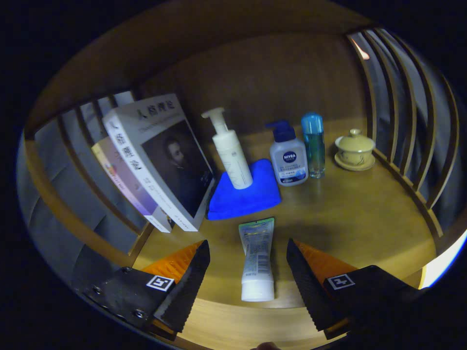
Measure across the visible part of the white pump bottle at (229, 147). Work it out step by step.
Actual span ~ 4.2 cm
Edges: (217, 153), (240, 143)
Span in pixels = sqrt((240 - 217)**2 + (153 - 143)**2) = 25 px
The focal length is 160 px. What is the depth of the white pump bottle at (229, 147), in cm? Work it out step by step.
Distance = focal length * actual span / span in pixels = 160 * 4.2 / 25 = 26.9 cm
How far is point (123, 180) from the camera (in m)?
0.197
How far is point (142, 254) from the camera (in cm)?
23.8
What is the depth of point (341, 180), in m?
0.270
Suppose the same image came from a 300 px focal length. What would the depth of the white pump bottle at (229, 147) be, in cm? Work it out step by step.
Distance = focal length * actual span / span in pixels = 300 * 4.2 / 25 = 50.4 cm
